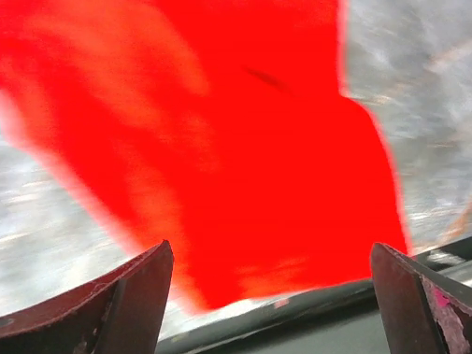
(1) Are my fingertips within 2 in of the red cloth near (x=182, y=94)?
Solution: No
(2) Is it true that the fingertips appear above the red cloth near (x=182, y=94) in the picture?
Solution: No
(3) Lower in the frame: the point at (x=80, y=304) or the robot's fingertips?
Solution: The point at (x=80, y=304)
